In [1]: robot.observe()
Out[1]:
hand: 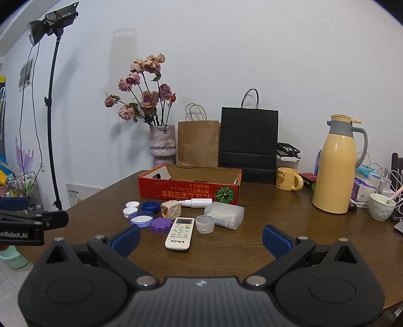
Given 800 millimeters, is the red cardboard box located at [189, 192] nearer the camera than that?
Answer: Yes.
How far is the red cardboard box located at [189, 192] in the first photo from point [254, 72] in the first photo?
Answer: Around 684 millimeters.
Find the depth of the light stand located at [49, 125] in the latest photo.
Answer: Around 717 millimeters.
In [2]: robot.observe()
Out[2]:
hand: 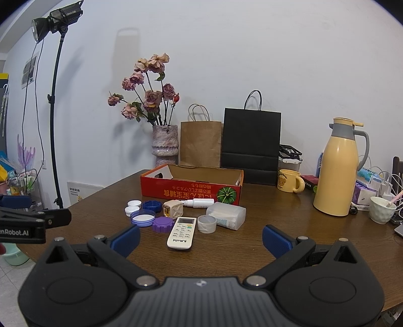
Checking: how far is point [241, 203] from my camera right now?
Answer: Around 603 millimeters.
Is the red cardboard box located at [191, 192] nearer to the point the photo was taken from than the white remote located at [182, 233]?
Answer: No.
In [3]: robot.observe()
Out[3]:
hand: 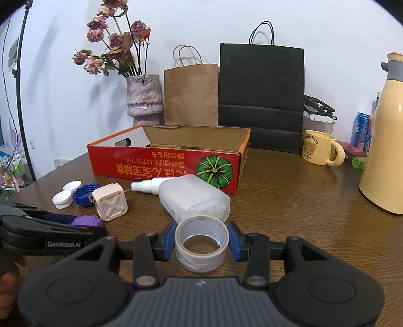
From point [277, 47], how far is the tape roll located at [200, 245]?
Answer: Around 549 millimeters.
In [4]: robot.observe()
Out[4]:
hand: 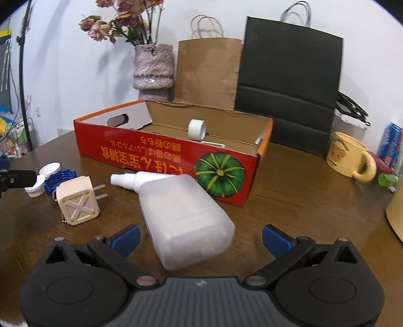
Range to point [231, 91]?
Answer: Around 469 millimeters.
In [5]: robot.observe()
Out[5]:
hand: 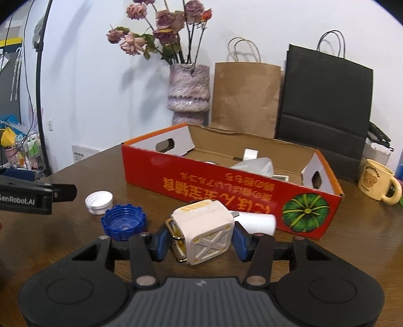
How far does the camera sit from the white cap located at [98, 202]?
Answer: Around 229 millimeters.
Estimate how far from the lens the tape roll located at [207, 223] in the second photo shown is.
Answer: Around 433 millimeters.
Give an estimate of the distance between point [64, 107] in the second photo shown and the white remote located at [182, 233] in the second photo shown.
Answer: Around 1392 millimeters.
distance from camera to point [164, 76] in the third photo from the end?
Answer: Around 604 millimeters.
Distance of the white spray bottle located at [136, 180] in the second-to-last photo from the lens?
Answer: Around 218 millimeters.
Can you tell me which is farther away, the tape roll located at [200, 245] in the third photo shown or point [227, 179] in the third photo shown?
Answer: Point [227, 179] in the third photo shown.
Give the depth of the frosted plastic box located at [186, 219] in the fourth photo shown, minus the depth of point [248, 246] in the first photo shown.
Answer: -222 millimeters.
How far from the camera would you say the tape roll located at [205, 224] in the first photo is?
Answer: Around 412 millimeters.
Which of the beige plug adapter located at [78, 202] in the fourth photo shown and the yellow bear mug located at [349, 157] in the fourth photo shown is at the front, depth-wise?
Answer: The beige plug adapter.
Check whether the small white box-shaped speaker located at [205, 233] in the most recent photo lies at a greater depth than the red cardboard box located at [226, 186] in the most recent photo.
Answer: No.
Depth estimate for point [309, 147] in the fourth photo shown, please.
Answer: Around 414 millimeters.
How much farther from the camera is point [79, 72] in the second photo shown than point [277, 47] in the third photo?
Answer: 550 millimeters.
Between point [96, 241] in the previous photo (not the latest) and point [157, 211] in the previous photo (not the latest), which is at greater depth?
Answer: Point [157, 211] in the previous photo (not the latest).
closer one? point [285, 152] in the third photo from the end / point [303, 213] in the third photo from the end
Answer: Point [303, 213] in the third photo from the end.
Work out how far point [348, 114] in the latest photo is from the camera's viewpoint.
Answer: Around 347 millimeters.
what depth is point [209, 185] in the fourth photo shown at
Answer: Around 225 millimeters.
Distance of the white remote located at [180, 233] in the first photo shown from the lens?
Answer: Around 376 millimeters.
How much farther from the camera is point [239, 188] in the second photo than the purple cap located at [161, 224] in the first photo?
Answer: 121 millimeters.
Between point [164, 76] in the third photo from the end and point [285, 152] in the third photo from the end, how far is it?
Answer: Around 499 millimeters.
